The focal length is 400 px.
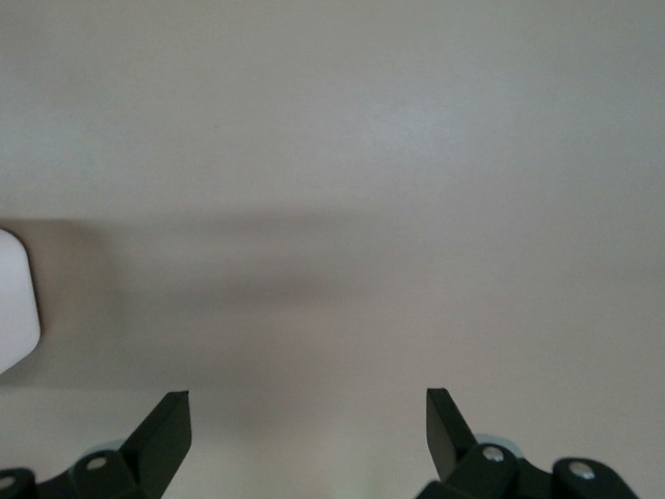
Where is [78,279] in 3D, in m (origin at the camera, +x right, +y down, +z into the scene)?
(-0.374, 0.041, 0.582)

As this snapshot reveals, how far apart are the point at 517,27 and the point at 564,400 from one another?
1.729 feet

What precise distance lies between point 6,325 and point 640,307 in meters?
0.860

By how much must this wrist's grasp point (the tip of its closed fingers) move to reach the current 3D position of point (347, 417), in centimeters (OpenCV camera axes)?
(3.0, 19.5, 45.0)

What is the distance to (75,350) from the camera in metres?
0.604

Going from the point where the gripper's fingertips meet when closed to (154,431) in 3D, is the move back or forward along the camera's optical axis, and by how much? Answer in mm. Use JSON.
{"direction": "back", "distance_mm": 41}

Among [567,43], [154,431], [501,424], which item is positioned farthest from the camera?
[501,424]

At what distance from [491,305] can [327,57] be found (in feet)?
1.325

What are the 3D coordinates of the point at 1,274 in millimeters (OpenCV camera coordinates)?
(-428, 30, 511)

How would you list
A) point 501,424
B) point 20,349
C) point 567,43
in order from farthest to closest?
point 501,424 → point 20,349 → point 567,43

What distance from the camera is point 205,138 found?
53.7 centimetres

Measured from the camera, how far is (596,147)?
20.63 inches

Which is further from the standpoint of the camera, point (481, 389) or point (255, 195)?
point (481, 389)

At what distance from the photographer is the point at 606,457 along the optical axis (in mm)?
614

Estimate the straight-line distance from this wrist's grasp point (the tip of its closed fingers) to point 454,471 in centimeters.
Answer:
7.3

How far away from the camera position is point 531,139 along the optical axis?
52.5 cm

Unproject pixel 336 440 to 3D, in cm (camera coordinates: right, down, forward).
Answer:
(0.2, 29.4, 62.2)

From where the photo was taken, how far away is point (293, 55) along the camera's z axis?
0.513m

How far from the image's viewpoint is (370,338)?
587mm

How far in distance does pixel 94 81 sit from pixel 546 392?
772 mm

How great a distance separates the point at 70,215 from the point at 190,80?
10.11 inches

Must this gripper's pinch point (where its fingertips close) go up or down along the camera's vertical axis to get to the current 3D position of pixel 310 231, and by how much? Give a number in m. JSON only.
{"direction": "up", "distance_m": 0.087}

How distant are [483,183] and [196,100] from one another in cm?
39.7

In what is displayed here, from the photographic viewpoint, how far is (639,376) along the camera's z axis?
58.7 cm

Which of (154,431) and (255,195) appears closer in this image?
(154,431)

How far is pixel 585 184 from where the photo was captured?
53.4cm

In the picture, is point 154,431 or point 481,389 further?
point 481,389
